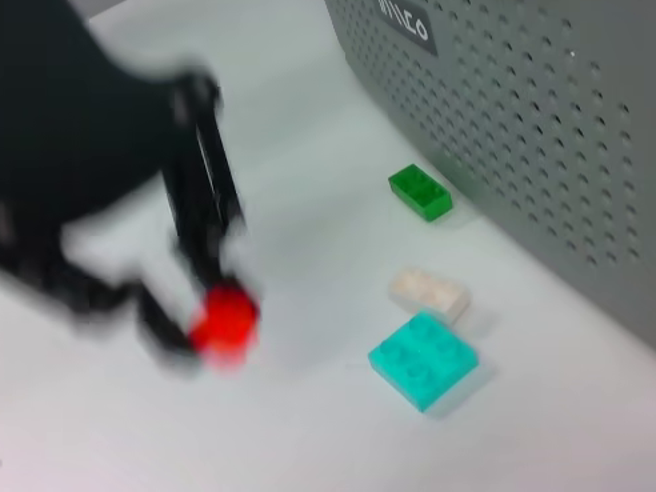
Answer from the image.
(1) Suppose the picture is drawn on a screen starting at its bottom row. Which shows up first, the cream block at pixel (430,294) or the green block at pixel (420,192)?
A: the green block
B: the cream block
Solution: B
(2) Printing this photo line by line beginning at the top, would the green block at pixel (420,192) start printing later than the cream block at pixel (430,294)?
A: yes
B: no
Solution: B
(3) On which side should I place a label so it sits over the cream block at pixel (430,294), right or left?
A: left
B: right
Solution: B
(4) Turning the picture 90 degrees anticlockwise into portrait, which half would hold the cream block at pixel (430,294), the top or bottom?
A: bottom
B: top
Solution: B
